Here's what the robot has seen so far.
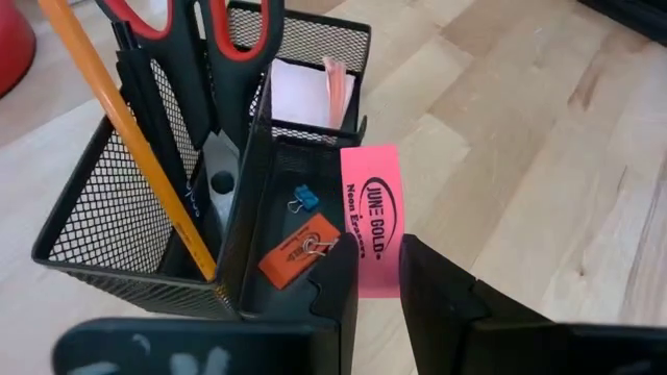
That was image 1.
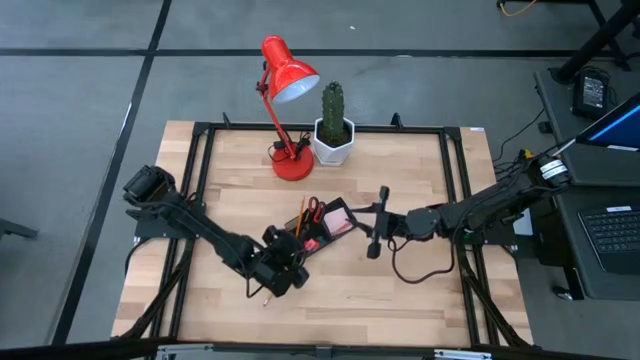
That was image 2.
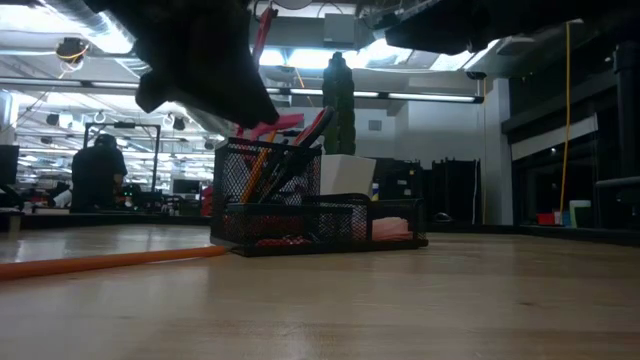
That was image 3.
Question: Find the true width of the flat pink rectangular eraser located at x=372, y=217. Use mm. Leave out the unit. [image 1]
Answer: 19

